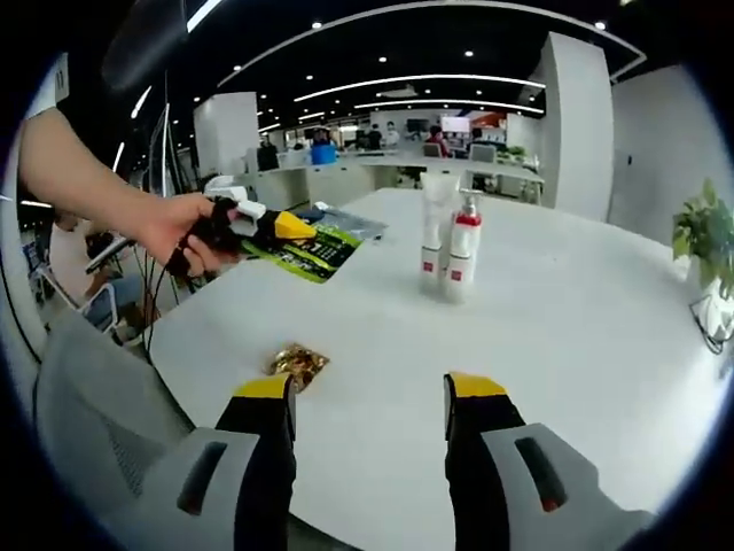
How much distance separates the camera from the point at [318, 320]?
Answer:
34.7 cm.
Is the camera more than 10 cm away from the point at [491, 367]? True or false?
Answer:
True.
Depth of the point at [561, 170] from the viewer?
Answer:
171.9 cm.
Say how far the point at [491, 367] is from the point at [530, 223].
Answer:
61.6 cm.
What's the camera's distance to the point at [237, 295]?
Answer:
41.6 cm.
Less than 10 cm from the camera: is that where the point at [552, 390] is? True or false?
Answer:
False.
